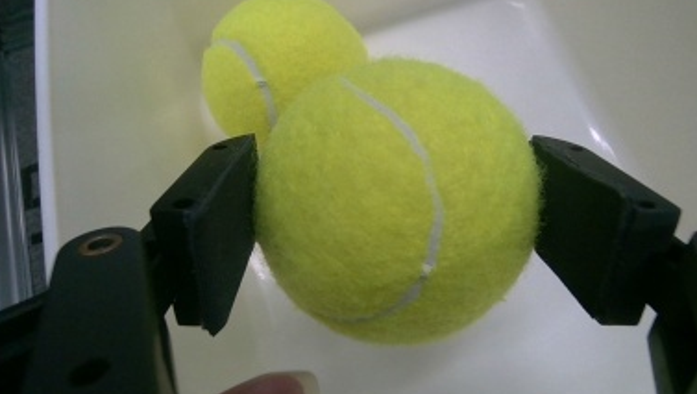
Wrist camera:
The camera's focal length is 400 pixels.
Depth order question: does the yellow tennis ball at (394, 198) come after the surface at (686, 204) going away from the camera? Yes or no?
no
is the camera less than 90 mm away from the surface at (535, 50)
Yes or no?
no
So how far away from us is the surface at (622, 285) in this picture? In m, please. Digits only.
0.076
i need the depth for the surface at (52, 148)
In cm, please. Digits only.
10.0
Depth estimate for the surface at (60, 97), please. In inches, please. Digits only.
4.2
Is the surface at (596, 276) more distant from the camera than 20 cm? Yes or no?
no
